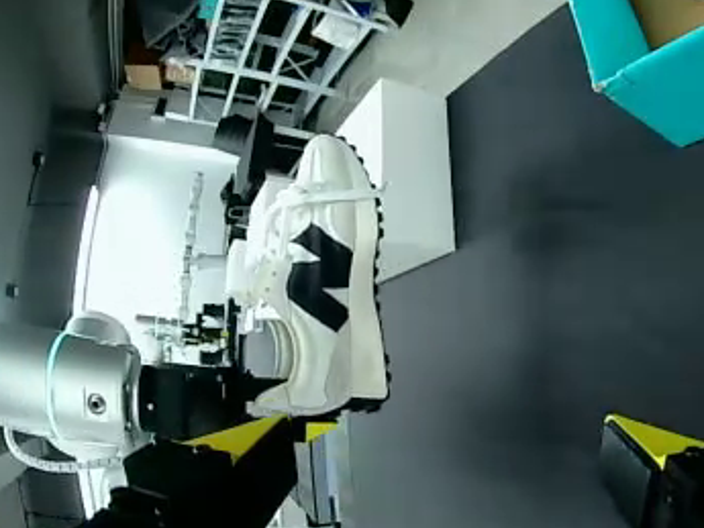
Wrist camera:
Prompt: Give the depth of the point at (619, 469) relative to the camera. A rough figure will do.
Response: 8 cm from the camera.

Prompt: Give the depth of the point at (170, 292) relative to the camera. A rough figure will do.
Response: 442 cm from the camera.

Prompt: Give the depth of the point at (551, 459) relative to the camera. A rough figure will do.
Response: 45 cm from the camera.

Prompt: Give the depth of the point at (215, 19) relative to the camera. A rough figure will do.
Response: 305 cm from the camera.

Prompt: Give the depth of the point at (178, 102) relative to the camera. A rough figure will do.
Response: 476 cm from the camera.

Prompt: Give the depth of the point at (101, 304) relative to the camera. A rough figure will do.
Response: 421 cm from the camera.

